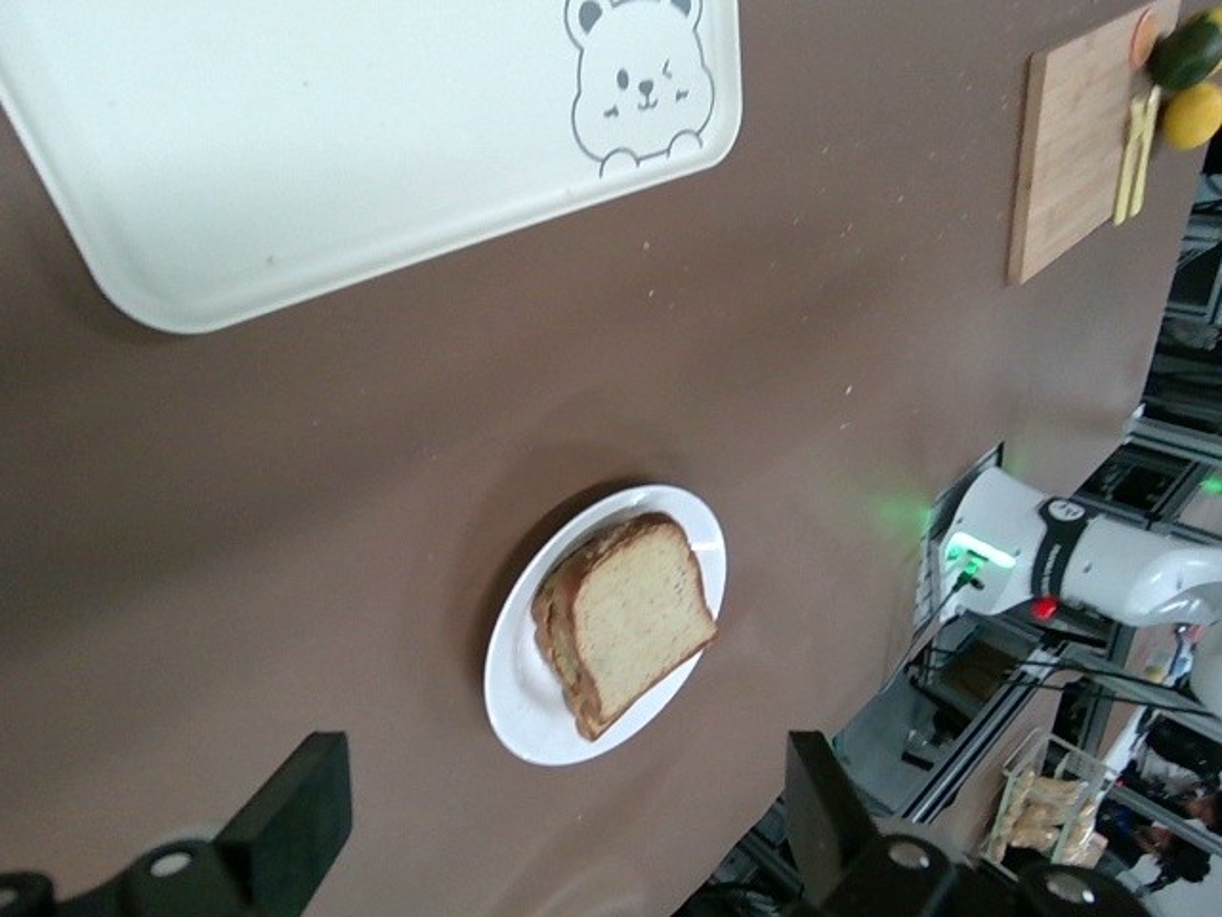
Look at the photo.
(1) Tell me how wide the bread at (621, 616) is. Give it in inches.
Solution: 5.1 inches
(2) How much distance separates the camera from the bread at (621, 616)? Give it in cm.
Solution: 49.6 centimeters
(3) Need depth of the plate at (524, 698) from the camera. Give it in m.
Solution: 0.528 meters
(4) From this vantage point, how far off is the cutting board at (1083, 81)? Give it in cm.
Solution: 78.2 centimeters
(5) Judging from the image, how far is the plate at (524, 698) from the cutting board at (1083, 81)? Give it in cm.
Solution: 84.6 centimeters
